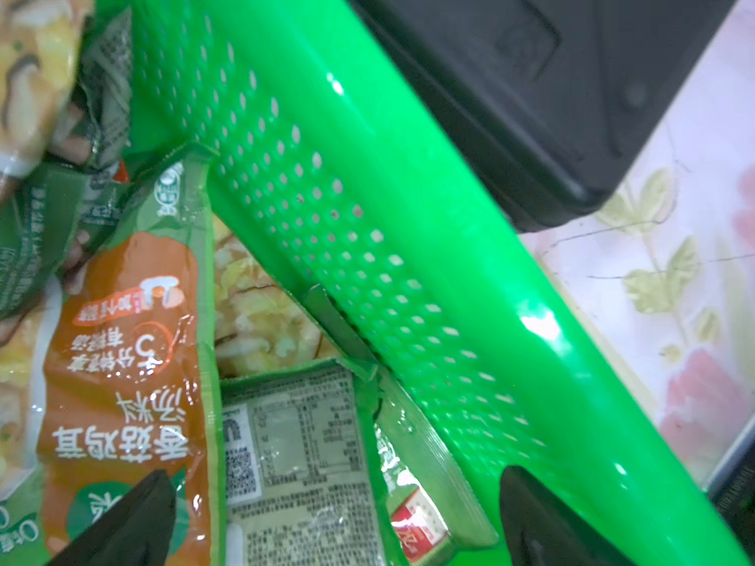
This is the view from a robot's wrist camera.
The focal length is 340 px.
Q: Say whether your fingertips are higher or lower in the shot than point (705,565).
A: higher
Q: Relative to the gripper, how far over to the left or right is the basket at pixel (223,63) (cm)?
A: left by 2.7 centimeters
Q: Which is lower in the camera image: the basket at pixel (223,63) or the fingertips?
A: the fingertips
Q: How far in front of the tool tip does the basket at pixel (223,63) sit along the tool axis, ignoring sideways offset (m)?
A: about 0.035 meters
